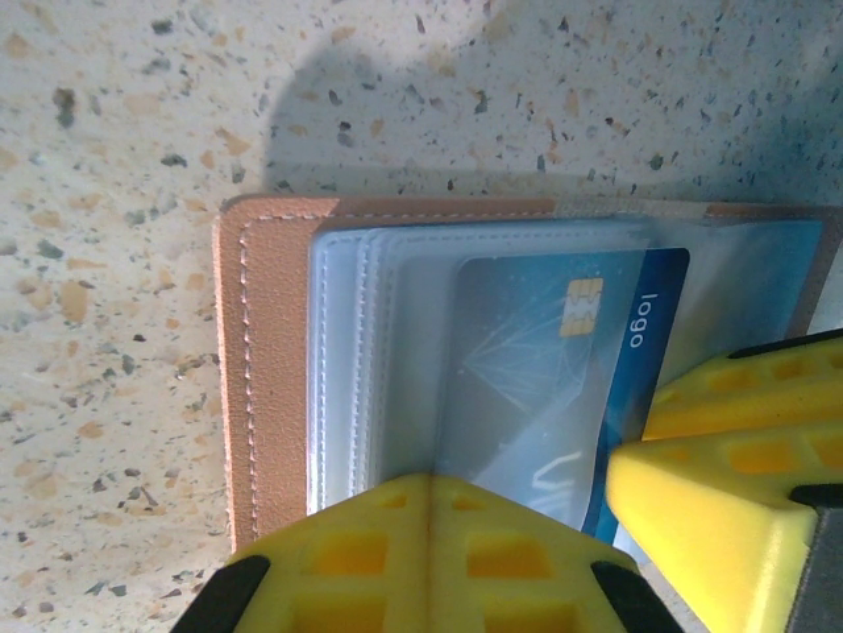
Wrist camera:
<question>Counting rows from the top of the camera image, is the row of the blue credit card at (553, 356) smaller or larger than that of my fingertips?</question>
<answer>Smaller</answer>
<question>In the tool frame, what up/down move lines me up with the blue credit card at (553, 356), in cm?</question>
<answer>2.1cm up</answer>
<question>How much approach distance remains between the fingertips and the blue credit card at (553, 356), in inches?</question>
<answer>About 0.7in</answer>
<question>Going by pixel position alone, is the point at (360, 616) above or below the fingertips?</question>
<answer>Below</answer>
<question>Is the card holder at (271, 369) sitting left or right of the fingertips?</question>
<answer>Left</answer>
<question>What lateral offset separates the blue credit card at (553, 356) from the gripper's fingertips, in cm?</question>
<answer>2.4cm right</answer>
